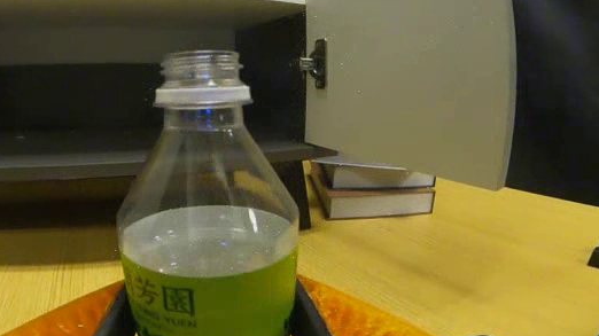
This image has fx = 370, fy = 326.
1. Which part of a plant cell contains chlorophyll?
The chloroplast
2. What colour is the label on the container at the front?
The label is green.
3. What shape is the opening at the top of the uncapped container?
The opening is round.
4. From where the camera is, is the cabinet at pixel (x=107, y=4) the more distant one compared to the spot at pixel (x=220, y=179)? (yes/no)
Yes.
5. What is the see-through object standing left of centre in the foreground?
A plastic bottle
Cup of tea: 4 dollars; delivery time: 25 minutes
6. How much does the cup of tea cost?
The cup of tea costs 4 dollars.
